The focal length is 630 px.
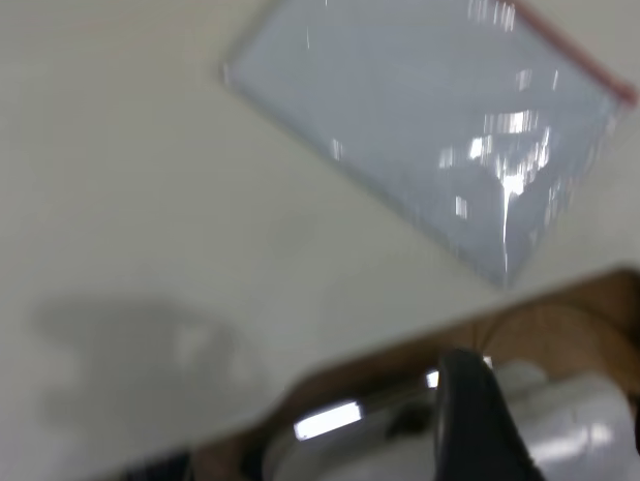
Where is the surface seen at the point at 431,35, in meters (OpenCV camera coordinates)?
(0.098, -0.181, 0.564)

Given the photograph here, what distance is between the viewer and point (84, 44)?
0.495m

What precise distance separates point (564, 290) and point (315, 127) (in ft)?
0.893

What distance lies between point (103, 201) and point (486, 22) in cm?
36.8

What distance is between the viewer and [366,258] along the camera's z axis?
0.534 meters

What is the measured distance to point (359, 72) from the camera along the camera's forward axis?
0.545 meters

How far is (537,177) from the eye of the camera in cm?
58.0

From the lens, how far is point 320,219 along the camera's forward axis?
1.730 feet

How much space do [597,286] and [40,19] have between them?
1.722 feet

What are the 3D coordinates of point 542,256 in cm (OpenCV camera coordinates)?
(20.2, 1.4, 57.6)

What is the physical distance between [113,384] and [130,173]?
0.527 feet

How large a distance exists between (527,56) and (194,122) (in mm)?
309

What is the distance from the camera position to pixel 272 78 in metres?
0.527

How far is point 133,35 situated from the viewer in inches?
19.87

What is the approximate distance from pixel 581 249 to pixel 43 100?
1.555 ft

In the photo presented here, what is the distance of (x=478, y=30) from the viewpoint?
576 millimetres

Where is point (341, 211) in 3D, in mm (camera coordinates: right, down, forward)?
(18, -24, 533)

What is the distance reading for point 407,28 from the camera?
0.559 meters
